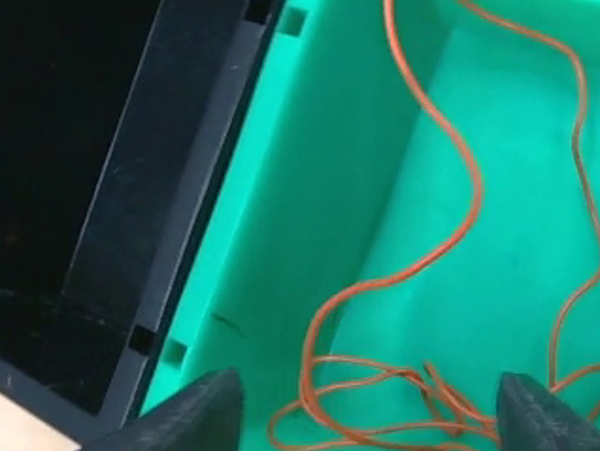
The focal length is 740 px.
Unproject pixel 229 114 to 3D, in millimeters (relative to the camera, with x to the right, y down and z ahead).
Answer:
(-17, -27, 192)

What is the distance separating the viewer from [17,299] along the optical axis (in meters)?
0.28

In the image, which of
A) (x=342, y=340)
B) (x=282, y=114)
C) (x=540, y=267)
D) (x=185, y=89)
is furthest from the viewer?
(x=185, y=89)

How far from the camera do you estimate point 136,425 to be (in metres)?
0.11

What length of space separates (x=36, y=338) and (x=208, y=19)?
0.13 metres

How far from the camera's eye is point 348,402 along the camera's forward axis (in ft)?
0.79

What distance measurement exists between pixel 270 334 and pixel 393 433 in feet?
0.17

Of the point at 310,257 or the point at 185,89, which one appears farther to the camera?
the point at 185,89

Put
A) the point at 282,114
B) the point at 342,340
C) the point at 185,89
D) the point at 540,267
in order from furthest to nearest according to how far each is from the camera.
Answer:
the point at 185,89 > the point at 342,340 > the point at 540,267 > the point at 282,114

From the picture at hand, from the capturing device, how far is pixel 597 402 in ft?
0.68

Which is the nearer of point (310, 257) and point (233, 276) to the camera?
point (233, 276)

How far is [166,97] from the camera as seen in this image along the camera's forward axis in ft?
0.98

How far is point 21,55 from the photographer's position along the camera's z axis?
268 mm

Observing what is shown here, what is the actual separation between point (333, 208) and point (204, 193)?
4.6 centimetres

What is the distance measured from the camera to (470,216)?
0.23 metres

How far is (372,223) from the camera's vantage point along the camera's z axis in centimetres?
24.7

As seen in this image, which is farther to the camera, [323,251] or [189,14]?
[189,14]

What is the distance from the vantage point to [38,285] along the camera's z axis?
0.30m

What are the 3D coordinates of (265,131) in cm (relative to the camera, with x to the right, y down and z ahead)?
(-0.8, -2.3, 19.0)

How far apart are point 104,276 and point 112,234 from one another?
1.7 cm

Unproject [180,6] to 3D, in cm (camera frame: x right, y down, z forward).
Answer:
(-4.5, -8.3, 30.1)

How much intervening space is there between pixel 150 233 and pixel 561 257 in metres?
0.16
